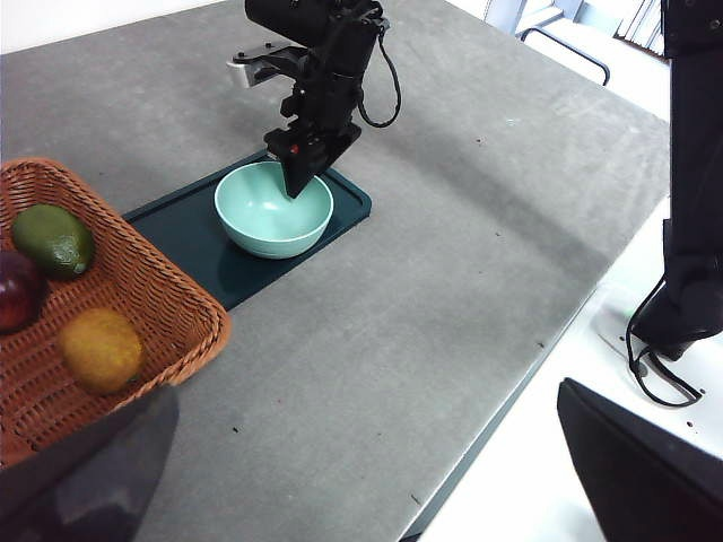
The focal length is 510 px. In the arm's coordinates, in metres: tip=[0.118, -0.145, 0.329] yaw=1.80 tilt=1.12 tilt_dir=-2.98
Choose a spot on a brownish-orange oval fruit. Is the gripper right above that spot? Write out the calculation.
Brownish-orange oval fruit: pixel (99, 351)
Spot straight below the gripper: below the image
Gap right in the image: about -0.176 m
Gap up in the image: about 0.163 m
Image right, in the arm's axes = (cos(yaw), sin(yaw)) = (cos(1.80), sin(1.80)) = (-0.227, 0.974)
Image up, in the arm's axes = (-sin(yaw), cos(yaw)) = (-0.974, -0.227)
Move = gap right * image right + gap up * image up = -0.176 * (-0.227, 0.974) + 0.163 * (-0.974, -0.227) = (-0.119, -0.208) m
Goal = tip + move = (0.118, -0.145) + (-0.119, -0.208) = (-0.001, -0.353) m
Length of the move = sqrt((-0.119)^2 + (-0.208)^2) = 0.240 m
Lined up (within 0.02 m)? 0.240 >= 0.02, so no
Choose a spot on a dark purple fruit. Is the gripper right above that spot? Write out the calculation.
Dark purple fruit: pixel (19, 289)
Spot straight below the gripper: below the image
Gap right in the image: about -0.252 m
Gap up in the image: about 0.210 m
Image right, in the arm's axes = (cos(yaw), sin(yaw)) = (cos(1.80), sin(1.80)) = (-0.227, 0.974)
Image up, in the arm's axes = (-sin(yaw), cos(yaw)) = (-0.974, -0.227)
Move = gap right * image right + gap up * image up = -0.252 * (-0.227, 0.974) + 0.210 * (-0.974, -0.227) = (-0.147, -0.293) m
Goal = tip + move = (0.118, -0.145) + (-0.147, -0.293) = (-0.029, -0.438) m
Length of the move = sqrt((-0.147)^2 + (-0.293)^2) = 0.328 m
Lined up (within 0.02 m)? 0.328 >= 0.02, so no
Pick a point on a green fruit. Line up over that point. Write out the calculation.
Green fruit: pixel (52, 239)
Spot straight below the gripper: below the image
Gap right in the image: about -0.247 m
Gap up in the image: about 0.263 m
Image right, in the arm's axes = (cos(yaw), sin(yaw)) = (cos(1.80), sin(1.80)) = (-0.227, 0.974)
Image up, in the arm's axes = (-sin(yaw), cos(yaw)) = (-0.974, -0.227)
Move = gap right * image right + gap up * image up = -0.247 * (-0.227, 0.974) + 0.263 * (-0.974, -0.227) = (-0.200, -0.300) m
Goal = tip + move = (0.118, -0.145) + (-0.200, -0.300) = (-0.082, -0.445) m
Length of the move = sqrt((-0.200)^2 + (-0.300)^2) = 0.361 m
Lined up already (within 0.02 m)? 0.361 >= 0.02, so no
